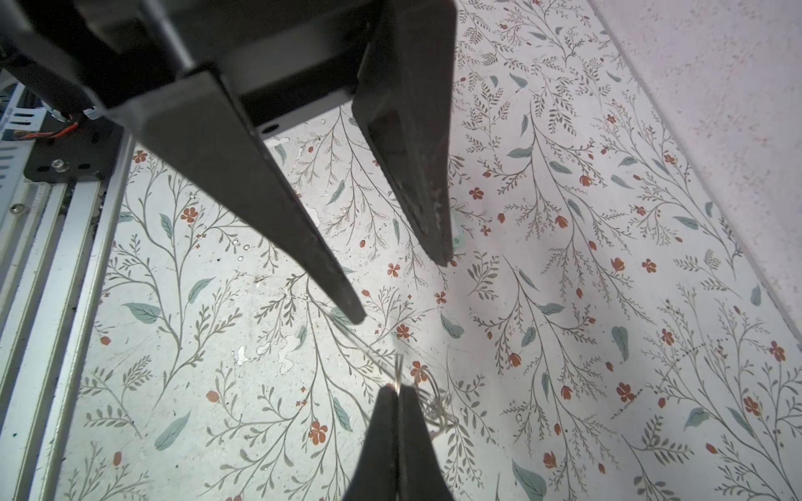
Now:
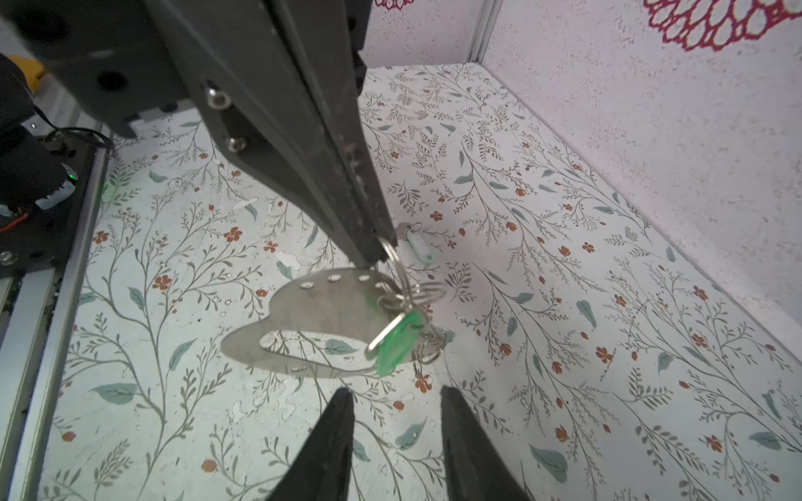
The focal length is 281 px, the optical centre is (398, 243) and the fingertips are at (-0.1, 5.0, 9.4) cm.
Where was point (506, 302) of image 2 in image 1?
[530, 309]
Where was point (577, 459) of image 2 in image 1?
[559, 488]
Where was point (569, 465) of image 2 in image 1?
[548, 491]
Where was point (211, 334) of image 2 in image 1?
[227, 276]
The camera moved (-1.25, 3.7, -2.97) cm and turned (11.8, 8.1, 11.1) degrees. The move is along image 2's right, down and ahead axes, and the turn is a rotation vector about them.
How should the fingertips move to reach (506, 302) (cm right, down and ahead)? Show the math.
Same point in image 1: (530, 309)
Lens distortion: small
Corrected for the turn = (530, 309) rotated by (-11.8, -8.1, -11.1) degrees = (506, 344)
Disparity in y = 344 − 302 = 42 px
Pixels from centre = 344 − 243 = 101 px
Depth = (focal length × move down − pixels from centre × move ahead) / disparity = (281 × 3.7 − 101 × (-2.97)) / 42 = (1039.7 − (-299.97)) / 42 = 1339.67 / 42 = 31.9 cm
Right of the camera ≈ 12.3 cm
Down from the camera ≈ 6.3 cm
From the fingertips = (right, down, depth) − fingertips = (12.3, 6.3, 31.9) − (-0.1, 5.0, 9.4) = (12.4, 1.3, 22.5) cm
Between the fingers? no
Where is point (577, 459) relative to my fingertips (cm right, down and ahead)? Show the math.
Same point in image 1: (559, 488)
Lens distortion: small
Corrected for the turn = (559, 488) rotated by (-11.8, -8.1, -11.1) degrees = (591, 542)
Disparity in y = 542 − 459 = 83 px
Pixels from centre = 542 − 243 = 299 px
Depth = (focal length × move down − pixels from centre × move ahead) / disparity = (281 × 3.7 − 299 × (-2.97)) / 83 = (1039.7 − (-888.03)) / 83 = 1927.73 / 83 = 23.2 cm
Right of the camera ≈ 14.8 cm
Down from the camera ≈ 16.8 cm
From the fingertips = (right, down, depth) − fingertips = (14.8, 16.8, 23.2) − (-0.1, 5.0, 9.4) = (14.9, 11.8, 13.8) cm
Between the fingers? no
